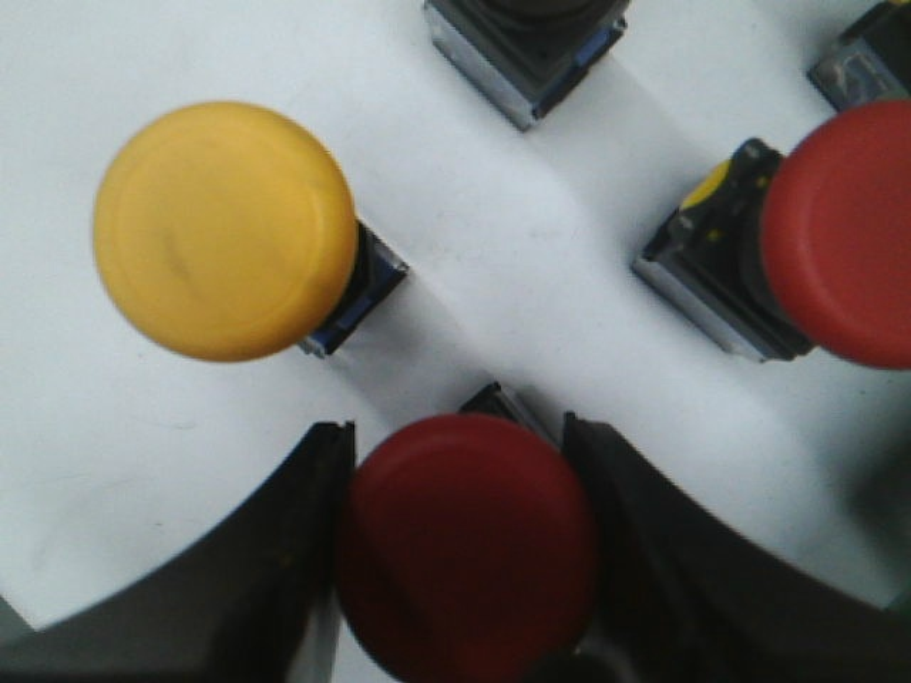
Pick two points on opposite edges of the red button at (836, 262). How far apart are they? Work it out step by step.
Physical size ≈ 3.4 cm
Edge pixels: (836, 117), (836, 352)
Size in pixels = 352 - 117 = 235 px
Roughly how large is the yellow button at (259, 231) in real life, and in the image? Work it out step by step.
Physical size ≈ 3.8 cm
Edge pixels: (94, 231), (356, 231)
Size in pixels = 356 - 94 = 262 px
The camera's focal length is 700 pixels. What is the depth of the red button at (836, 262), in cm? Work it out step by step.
Depth = focal length × physical size / size in pixels = 700 × 3.4 / 235 = 10.1 cm
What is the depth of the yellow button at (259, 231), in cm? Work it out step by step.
Depth = focal length × physical size / size in pixels = 700 × 3.8 / 262 = 10.2 cm
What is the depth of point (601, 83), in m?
0.176
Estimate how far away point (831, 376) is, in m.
0.176
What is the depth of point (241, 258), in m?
0.102
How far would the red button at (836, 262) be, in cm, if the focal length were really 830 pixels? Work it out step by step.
Depth = focal length × physical size / size in pixels = 830 × 3.4 / 235 = 12.0 cm
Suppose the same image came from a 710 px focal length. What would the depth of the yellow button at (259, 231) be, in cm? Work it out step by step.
Depth = focal length × physical size / size in pixels = 710 × 3.8 / 262 = 10.3 cm
